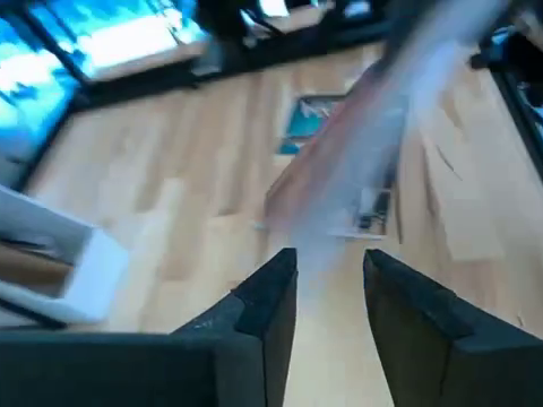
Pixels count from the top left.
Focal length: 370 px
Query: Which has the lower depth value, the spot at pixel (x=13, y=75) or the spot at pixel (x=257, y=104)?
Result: spot at pixel (x=257, y=104)
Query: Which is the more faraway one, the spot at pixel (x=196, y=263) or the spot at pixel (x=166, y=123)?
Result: spot at pixel (x=166, y=123)
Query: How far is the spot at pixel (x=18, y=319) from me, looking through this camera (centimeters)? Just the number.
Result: 40.7
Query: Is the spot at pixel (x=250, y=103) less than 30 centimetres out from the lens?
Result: no
